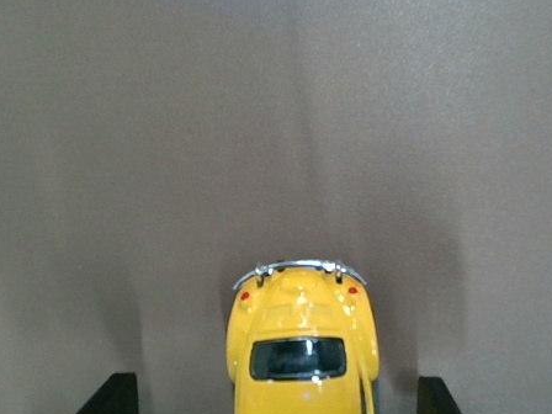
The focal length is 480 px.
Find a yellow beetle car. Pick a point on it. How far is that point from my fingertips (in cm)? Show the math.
Where the fingertips would meet: at (281, 387), depth: about 16.4 cm
Yellow beetle car: at (301, 340), depth: about 13.0 cm
Ahead = object depth - fingertip depth = 13.0 - 16.4 = -3.4 cm
Right of the fingertips: about 0.8 cm
Down from the fingertips: about -2.5 cm
Straight-line distance = sqrt(ahead^2 + right^2 + down^2) = sqrt((-3.4)^2 + 0.8^2 + (-2.5)^2) = 4.3 cm
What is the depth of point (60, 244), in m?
0.16
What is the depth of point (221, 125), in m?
0.16
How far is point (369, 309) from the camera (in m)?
0.14
